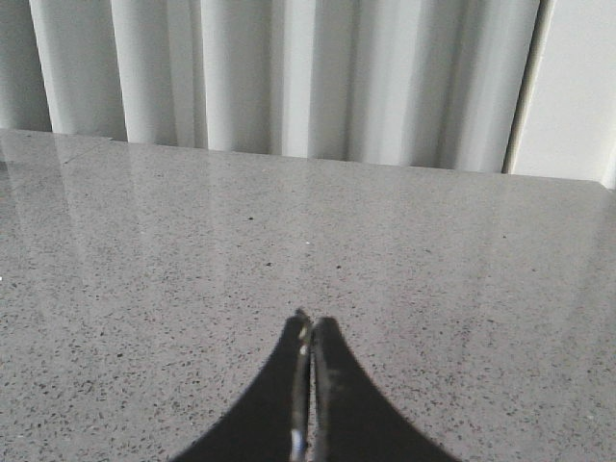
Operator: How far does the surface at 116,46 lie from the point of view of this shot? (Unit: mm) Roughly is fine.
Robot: approx. 662 millimetres
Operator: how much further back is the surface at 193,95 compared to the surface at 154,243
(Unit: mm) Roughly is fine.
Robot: approx. 260 millimetres
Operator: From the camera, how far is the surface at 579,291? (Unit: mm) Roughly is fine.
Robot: approx. 391 millimetres
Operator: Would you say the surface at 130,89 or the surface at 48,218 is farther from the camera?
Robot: the surface at 130,89
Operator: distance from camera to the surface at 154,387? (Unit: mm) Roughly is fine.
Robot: approx. 277 millimetres
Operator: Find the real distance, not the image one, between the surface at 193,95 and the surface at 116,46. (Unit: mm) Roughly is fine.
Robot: approx. 119 millimetres
